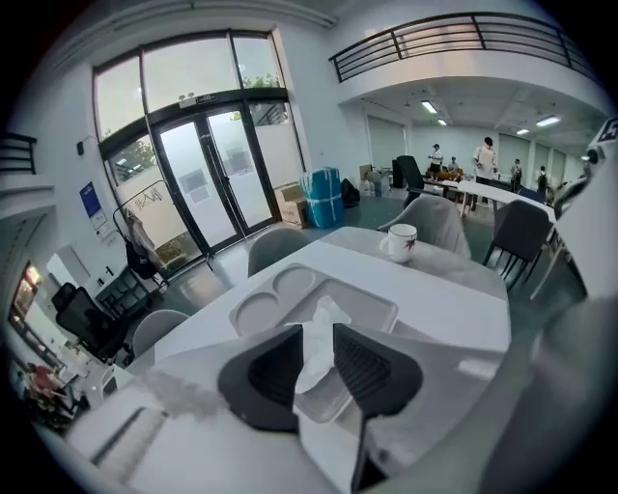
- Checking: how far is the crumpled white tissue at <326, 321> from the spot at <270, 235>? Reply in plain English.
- 0.53m or so.
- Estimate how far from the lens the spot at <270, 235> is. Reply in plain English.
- Its depth is about 0.65m.
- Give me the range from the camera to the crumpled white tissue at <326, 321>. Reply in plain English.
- Estimated at 0.20m.
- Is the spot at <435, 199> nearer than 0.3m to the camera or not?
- No.
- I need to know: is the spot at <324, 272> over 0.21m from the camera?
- Yes.
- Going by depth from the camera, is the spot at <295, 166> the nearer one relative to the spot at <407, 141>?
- Yes.
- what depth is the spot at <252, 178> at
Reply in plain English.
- I'd say 2.30m.
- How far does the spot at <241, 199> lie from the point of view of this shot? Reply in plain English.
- Roughly 2.31m from the viewpoint.
